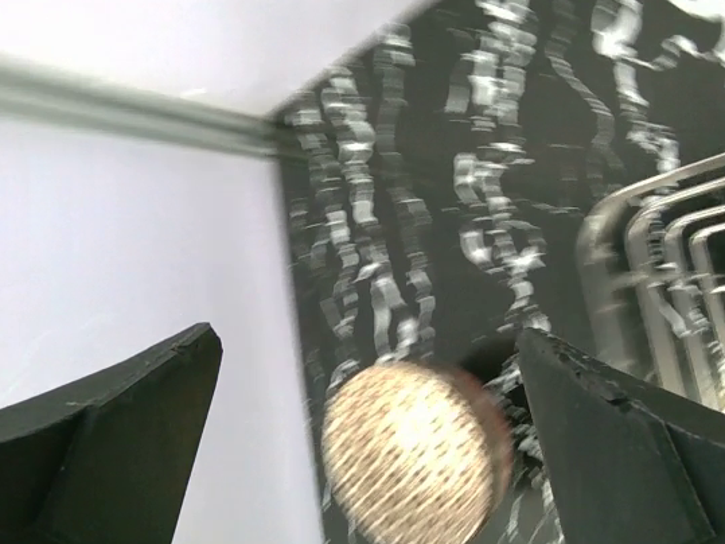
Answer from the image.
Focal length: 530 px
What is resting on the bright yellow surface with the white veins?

The veined surface is dark, not yellow; a round, textured object is on it.

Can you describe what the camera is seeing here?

The view looks over a dark surface with wavy white veins, with a plain white panel along the left side. A round object with a pale, textured face and a reddish-brown side sits near the bottom, and part of a metal wire rack shows at the right. Two dark gripper fingers reach in from the lower corners, and the picture is rather blurry.

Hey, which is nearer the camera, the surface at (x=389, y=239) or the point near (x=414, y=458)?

The point near (x=414, y=458).

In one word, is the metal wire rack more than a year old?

Unknown

